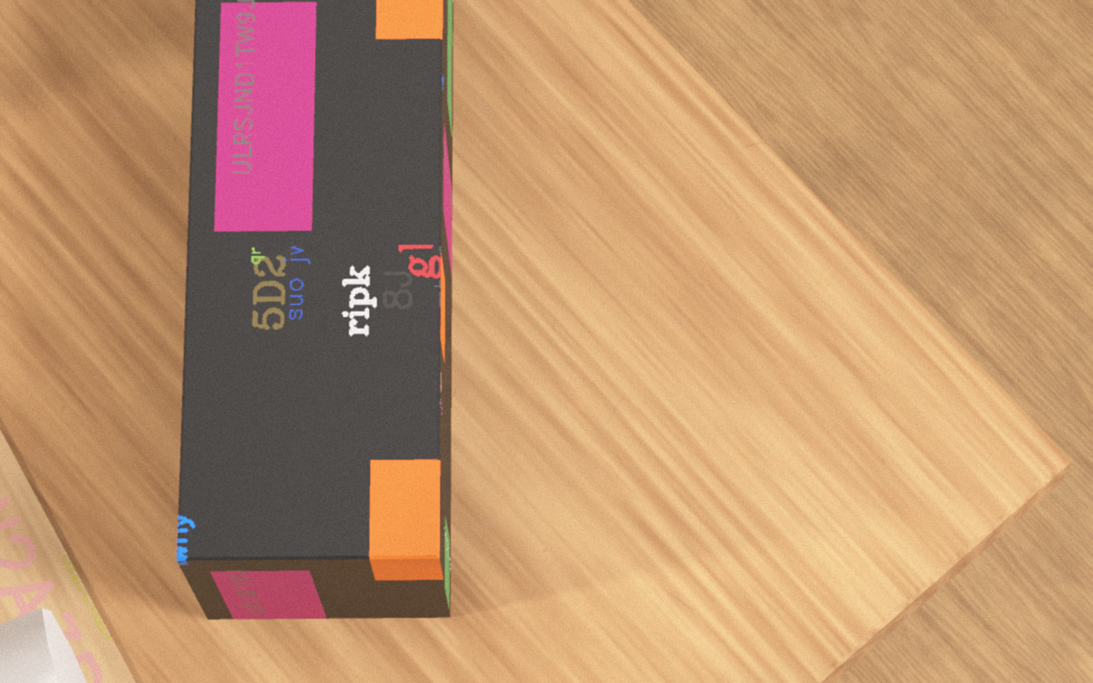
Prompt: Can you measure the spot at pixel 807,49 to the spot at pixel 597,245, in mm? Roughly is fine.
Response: about 1010 millimeters

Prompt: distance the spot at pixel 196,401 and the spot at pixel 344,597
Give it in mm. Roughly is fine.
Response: about 72 millimeters

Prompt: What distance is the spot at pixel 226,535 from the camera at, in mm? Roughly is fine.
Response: about 810 millimeters

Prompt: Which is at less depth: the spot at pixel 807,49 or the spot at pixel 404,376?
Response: the spot at pixel 404,376

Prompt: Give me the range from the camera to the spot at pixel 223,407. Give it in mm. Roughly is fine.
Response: about 821 millimeters

